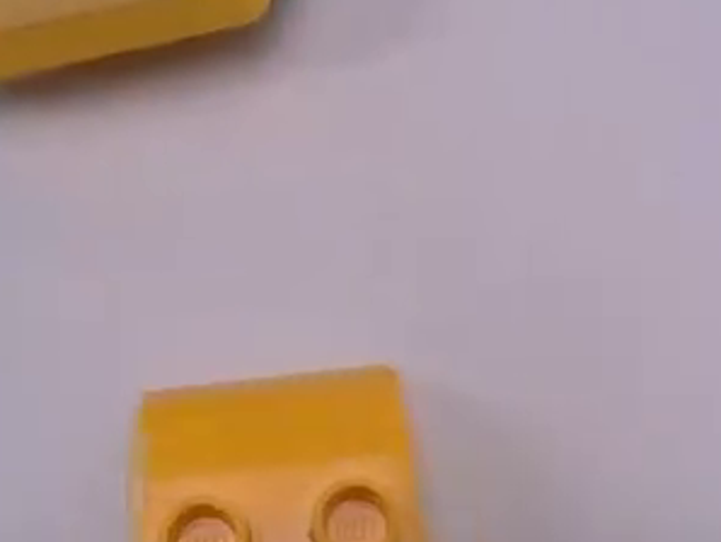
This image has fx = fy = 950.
Give the depth of the surface at (569, 390) relative to the camera.

131 millimetres.

Say the depth of the surface at (315, 27).

157 millimetres.

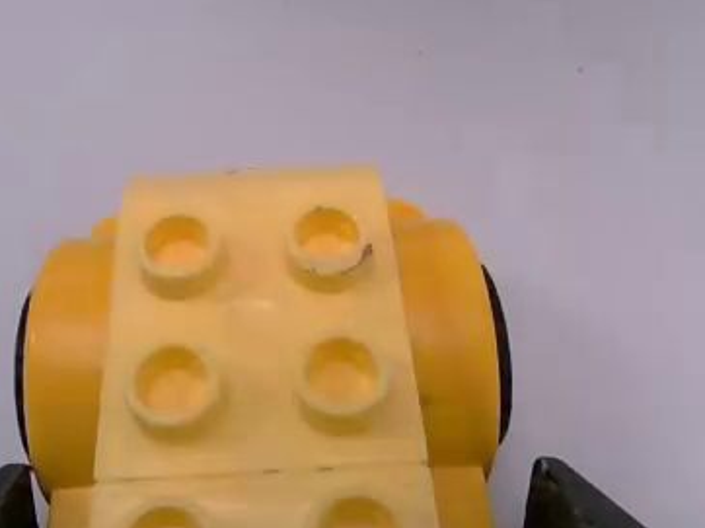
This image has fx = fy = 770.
Give the depth of the assembly seen at (263, 394) relative to the camera.

72 millimetres.

Say the depth of the surface at (287, 295).

78 millimetres.

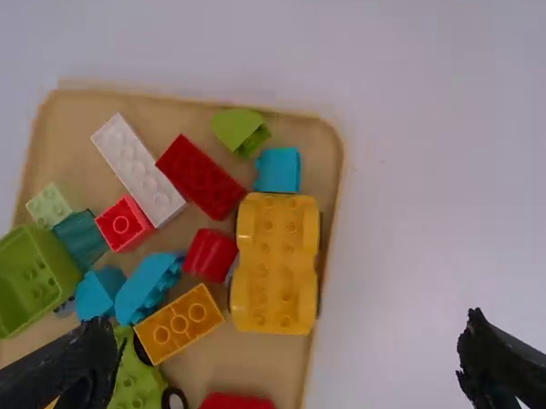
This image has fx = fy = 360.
Give the depth of the surface at (243, 89) relative to the camera.

303 millimetres.

Say the depth of the orange brick seen at (180, 322).

264 millimetres.

